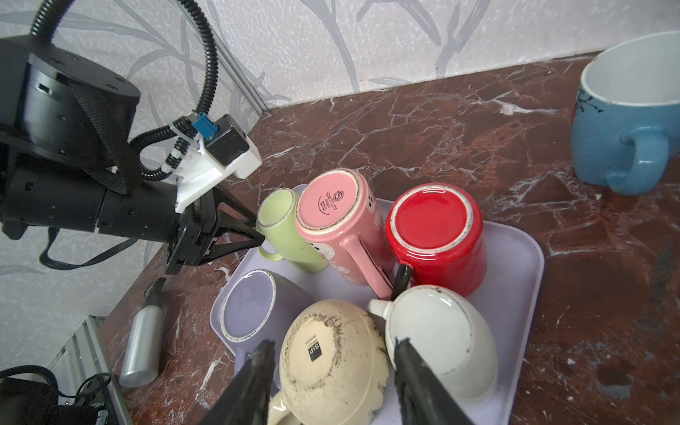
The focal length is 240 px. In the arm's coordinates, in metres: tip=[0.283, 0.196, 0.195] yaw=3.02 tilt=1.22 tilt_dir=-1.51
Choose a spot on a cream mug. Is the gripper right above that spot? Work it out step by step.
Cream mug: pixel (334, 363)
Where the gripper would land: (419, 397)
Gap right in the picture ≈ -0.042 m
Gap up in the picture ≈ 0.015 m
Picture right, in the arm's axes = (cos(yaw), sin(yaw)) = (cos(3.02), sin(3.02)) = (-0.993, 0.121)
Picture up, in the arm's axes = (-sin(yaw), cos(yaw)) = (-0.121, -0.993)
Move = gap right * picture right + gap up * picture up = -0.042 * (-0.993, 0.121) + 0.015 * (-0.121, -0.993) = (0.040, -0.020) m
Target = tip + move = (0.283, 0.196) + (0.040, -0.020) = (0.323, 0.176) m
Distance to move = sqrt(0.040^2 + (-0.020)^2) = 0.045 m
Lined up (within 0.02 m)? 0.045 >= 0.02, so no
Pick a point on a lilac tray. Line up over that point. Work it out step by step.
Lilac tray: pixel (504, 298)
Where the gripper would land: (419, 397)
Gap right in the picture ≈ 0.098 m
Gap up in the picture ≈ 0.067 m
Picture right, in the arm's axes = (cos(yaw), sin(yaw)) = (cos(3.02), sin(3.02)) = (-0.993, 0.121)
Picture up, in the arm's axes = (-sin(yaw), cos(yaw)) = (-0.121, -0.993)
Move = gap right * picture right + gap up * picture up = 0.098 * (-0.993, 0.121) + 0.067 * (-0.121, -0.993) = (-0.105, -0.055) m
Target = tip + move = (0.283, 0.196) + (-0.105, -0.055) = (0.178, 0.141) m
Distance to move = sqrt((-0.105)^2 + (-0.055)^2) = 0.119 m
Lined up before the move (within 0.02 m)? 0.119 >= 0.02, so no
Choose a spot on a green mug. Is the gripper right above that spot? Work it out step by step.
Green mug: pixel (294, 248)
Where the gripper would land: (419, 397)
Gap right in the picture ≈ -0.105 m
Gap up in the picture ≈ 0.140 m
Picture right, in the arm's axes = (cos(yaw), sin(yaw)) = (cos(3.02), sin(3.02)) = (-0.993, 0.121)
Picture up, in the arm's axes = (-sin(yaw), cos(yaw)) = (-0.121, -0.993)
Move = gap right * picture right + gap up * picture up = -0.105 * (-0.993, 0.121) + 0.140 * (-0.121, -0.993) = (0.087, -0.152) m
Target = tip + move = (0.283, 0.196) + (0.087, -0.152) = (0.370, 0.044) m
Distance to move = sqrt(0.087^2 + (-0.152)^2) = 0.175 m
Lined up (within 0.02 m)? 0.175 >= 0.02, so no
